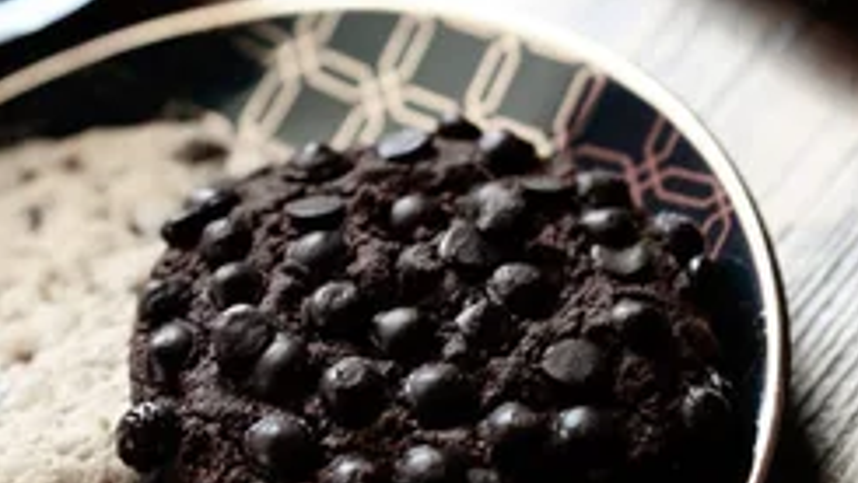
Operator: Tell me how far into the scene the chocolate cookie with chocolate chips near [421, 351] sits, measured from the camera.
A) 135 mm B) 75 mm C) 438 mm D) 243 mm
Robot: C) 438 mm
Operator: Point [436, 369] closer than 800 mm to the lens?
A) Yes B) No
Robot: A) Yes
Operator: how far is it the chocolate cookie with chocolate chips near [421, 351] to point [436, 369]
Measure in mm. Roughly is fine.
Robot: 5 mm.
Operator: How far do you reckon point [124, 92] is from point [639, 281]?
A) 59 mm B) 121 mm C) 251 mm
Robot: B) 121 mm
